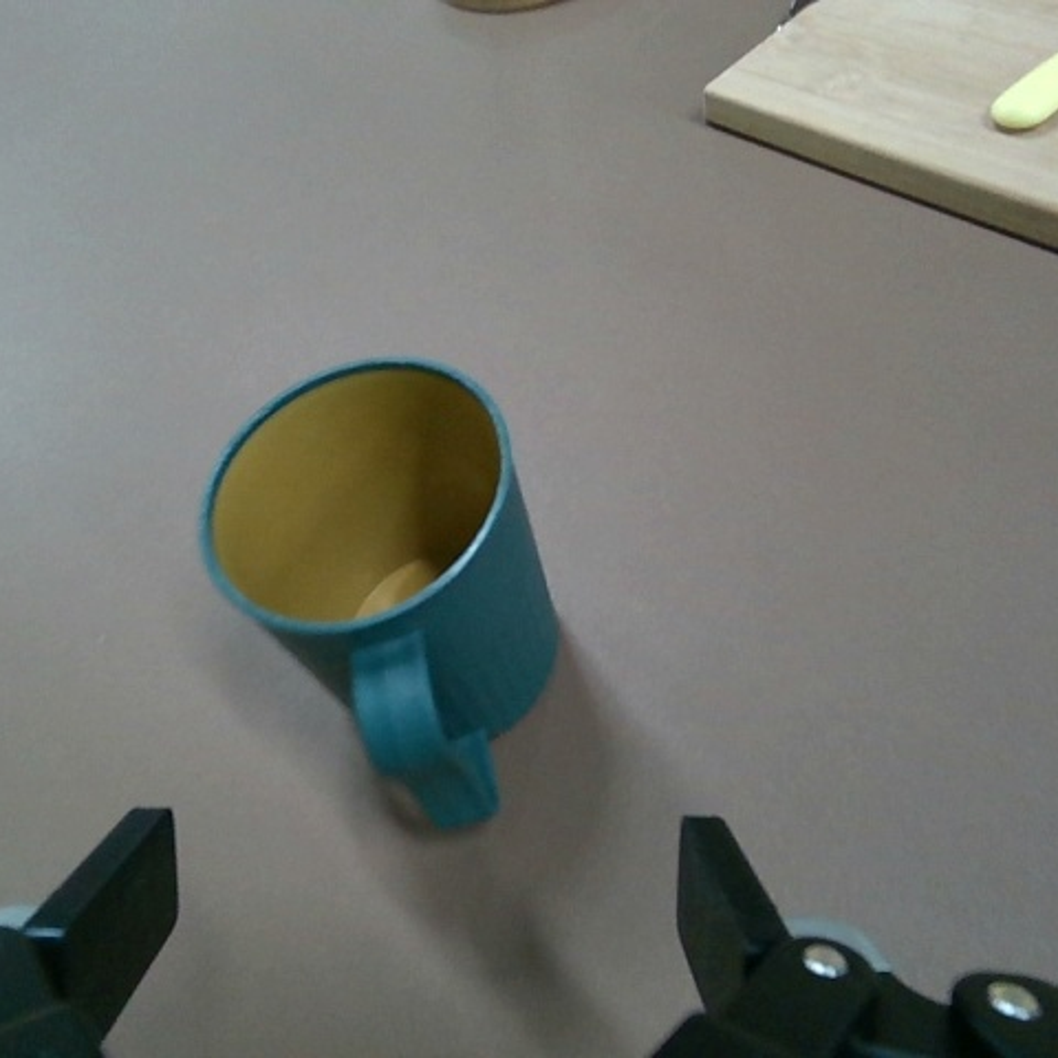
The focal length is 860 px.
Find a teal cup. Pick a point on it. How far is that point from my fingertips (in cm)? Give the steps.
Where the fingertips would meet: at (429, 861), depth ≈ 16.4 cm
Teal cup: at (366, 523), depth ≈ 27.9 cm
Forward = object depth − fingertip depth = 27.9 − 16.4 = 11.5 cm
Right of the fingertips ≈ -2.7 cm
Down from the fingertips ≈ -6.7 cm
Total distance = √(forward² + right² + down²) = √(11.5² + (-2.7)² + (-6.7)²) = 13.6 cm
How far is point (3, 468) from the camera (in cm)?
39.0
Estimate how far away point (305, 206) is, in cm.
45.3
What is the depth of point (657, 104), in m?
0.435
